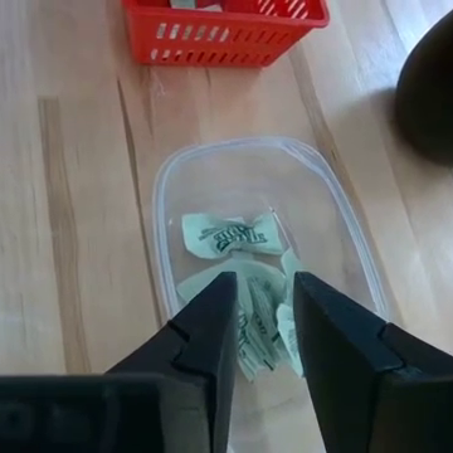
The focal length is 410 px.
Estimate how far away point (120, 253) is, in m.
0.21
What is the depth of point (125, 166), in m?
0.22
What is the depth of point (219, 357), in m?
0.07
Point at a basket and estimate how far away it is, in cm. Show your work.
Location: (242, 35)
Endpoints: (130, 33), (306, 33)
Apparent size = 306 - 130 = 176 px
Actual size ≈ 9.6 cm
Depth = focal length * actual size / apparent size = 410 * 9.6 / 176 = 22.4 cm
